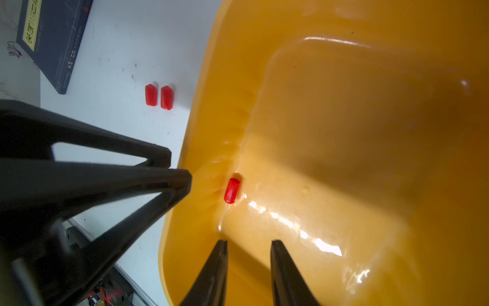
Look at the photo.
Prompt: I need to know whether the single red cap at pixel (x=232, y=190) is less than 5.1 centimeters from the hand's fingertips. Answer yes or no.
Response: No

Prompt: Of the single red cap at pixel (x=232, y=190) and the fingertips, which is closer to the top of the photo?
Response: The single red cap at pixel (x=232, y=190)

